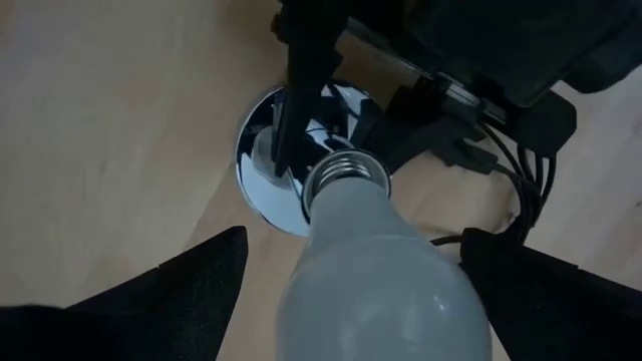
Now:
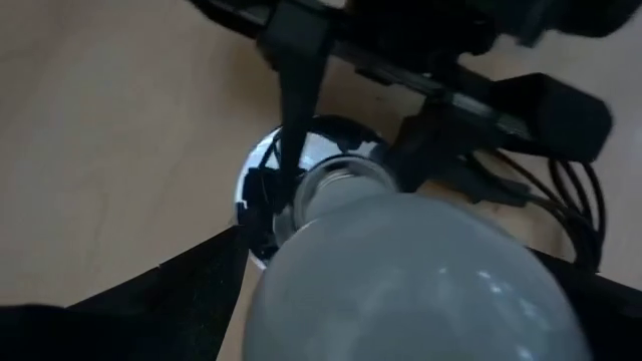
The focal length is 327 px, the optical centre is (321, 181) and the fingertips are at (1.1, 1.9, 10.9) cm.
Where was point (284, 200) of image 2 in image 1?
[286, 164]
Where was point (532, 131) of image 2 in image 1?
[508, 123]
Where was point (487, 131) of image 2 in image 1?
[472, 119]
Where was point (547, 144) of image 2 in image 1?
[519, 138]
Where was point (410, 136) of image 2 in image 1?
[403, 112]
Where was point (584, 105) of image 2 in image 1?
[558, 114]
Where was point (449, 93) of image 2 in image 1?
[446, 83]
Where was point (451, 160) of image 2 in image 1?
[437, 140]
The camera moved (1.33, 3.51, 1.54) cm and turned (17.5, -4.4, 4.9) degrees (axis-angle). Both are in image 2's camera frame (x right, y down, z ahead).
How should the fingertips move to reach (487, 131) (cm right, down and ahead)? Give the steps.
In image 1: (472, 119)
Lens distortion: small
Without the rotation = (472, 119) rotated by (-17.5, 4.4, -4.9) degrees = (499, 205)
Disparity in y = 205 - 131 = 74 px
Pixels from centre = 205 - 181 = 24 px
Depth = (focal length * move down - pixels from centre * move ahead) / disparity = (327 * 3.51 - 24 * 1.54) / 74 = (1147.77 - 36.96) / 74 = 1110.81 / 74 = 15.0 cm
Right of the camera = (x - centre x) * depth / focal length = (487 - 321) * 15.0 / 327 = 7.6 cm
Down from the camera = (y - centre y) * depth / focal length = (131 - 181) * 15.0 / 327 = -2.3 cm
From the fingertips = (right, down, depth) - fingertips = (7.6, -2.3, 15.0) - (1.1, 1.9, 10.9) = (6.5, -4.2, 4.1) cm
Between the fingers? no
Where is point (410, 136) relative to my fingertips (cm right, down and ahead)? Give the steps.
In image 1: (403, 112)
Lens distortion: small
Without the rotation = (403, 112) rotated by (-17.5, 4.4, -4.9) degrees = (426, 205)
Disparity in y = 205 - 136 = 69 px
Pixels from centre = 205 - 181 = 24 px
Depth = (focal length * move down - pixels from centre * move ahead) / disparity = (327 * 3.51 - 24 * 1.54) / 69 = (1147.77 - 36.96) / 69 = 1110.81 / 69 = 16.1 cm
Right of the camera = (x - centre x) * depth / focal length = (410 - 321) * 16.1 / 327 = 4.4 cm
Down from the camera = (y - centre y) * depth / focal length = (136 - 181) * 16.1 / 327 = -2.2 cm
From the fingertips = (right, down, depth) - fingertips = (4.4, -2.2, 16.1) - (1.1, 1.9, 10.9) = (3.3, -4.1, 5.2) cm
Between the fingers? no
